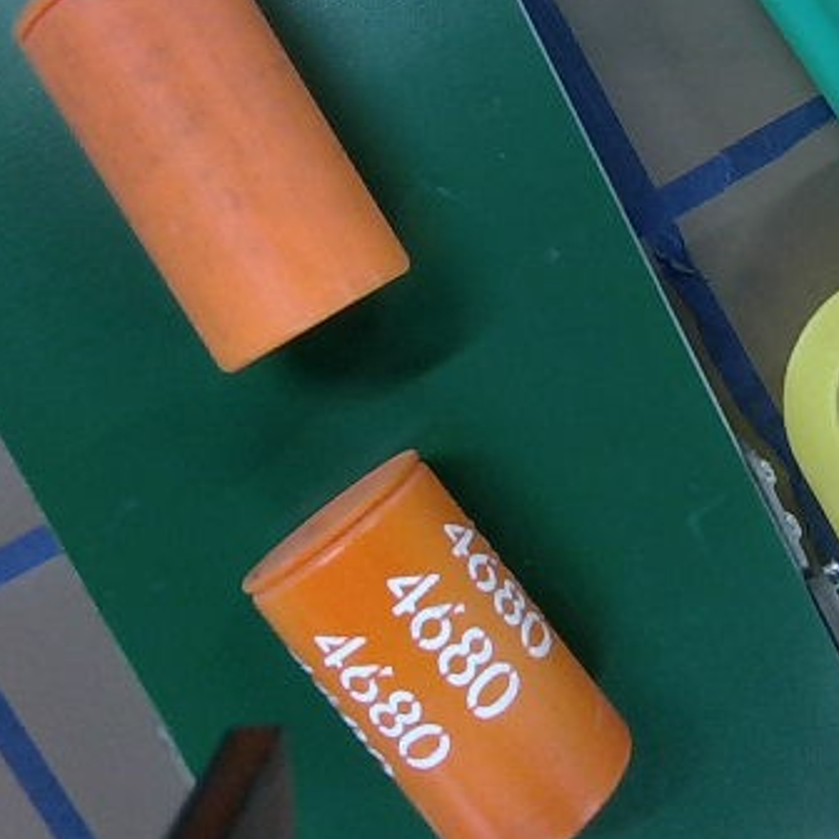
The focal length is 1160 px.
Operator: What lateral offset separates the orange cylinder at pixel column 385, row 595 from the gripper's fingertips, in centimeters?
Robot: 4.5 centimeters left
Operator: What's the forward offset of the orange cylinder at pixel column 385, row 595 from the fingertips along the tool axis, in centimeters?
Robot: approximately 7.1 centimeters
